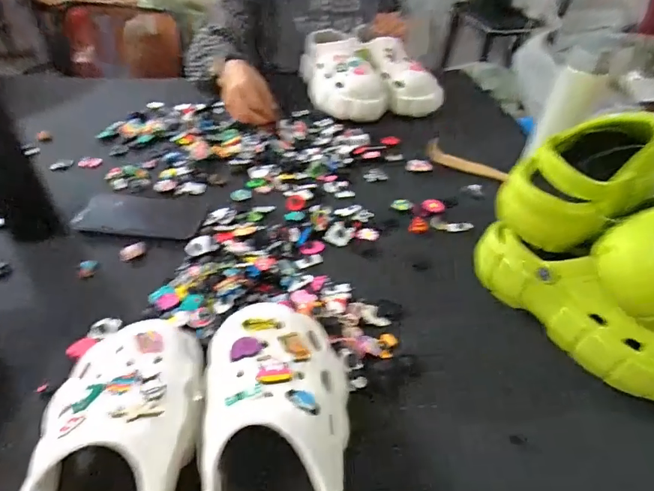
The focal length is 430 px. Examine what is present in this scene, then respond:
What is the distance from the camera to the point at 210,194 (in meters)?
0.665

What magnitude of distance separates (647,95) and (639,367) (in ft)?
4.838

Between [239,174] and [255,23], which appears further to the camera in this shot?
[255,23]

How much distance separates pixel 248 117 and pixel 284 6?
330 millimetres

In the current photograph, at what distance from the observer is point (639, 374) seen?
0.421m

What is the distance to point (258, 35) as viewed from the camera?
938mm

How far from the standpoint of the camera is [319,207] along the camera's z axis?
640mm

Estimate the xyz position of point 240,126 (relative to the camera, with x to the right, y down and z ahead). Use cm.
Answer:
(-15.9, -21.9, 79.8)

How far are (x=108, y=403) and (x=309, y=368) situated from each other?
6.11 inches

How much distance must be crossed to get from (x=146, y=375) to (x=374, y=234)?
0.349 m

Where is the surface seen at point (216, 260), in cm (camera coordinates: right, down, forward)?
(-13.6, 1.8, 53.4)

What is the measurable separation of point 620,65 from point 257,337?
1.670 metres

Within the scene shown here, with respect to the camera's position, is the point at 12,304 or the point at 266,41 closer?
the point at 12,304

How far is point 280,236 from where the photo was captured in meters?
0.579

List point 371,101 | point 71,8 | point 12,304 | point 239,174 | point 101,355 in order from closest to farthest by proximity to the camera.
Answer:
point 101,355, point 12,304, point 239,174, point 371,101, point 71,8

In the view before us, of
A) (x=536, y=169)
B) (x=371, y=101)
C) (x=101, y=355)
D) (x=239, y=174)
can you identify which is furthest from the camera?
(x=371, y=101)

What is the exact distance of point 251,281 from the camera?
0.507m

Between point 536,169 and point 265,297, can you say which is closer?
point 536,169

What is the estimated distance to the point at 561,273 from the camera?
446mm

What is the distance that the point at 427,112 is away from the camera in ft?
2.749

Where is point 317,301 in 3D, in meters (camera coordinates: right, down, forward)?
(-0.011, 0.064, 0.493)

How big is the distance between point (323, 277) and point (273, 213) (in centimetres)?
14.6

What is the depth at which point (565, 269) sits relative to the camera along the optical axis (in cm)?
44.1
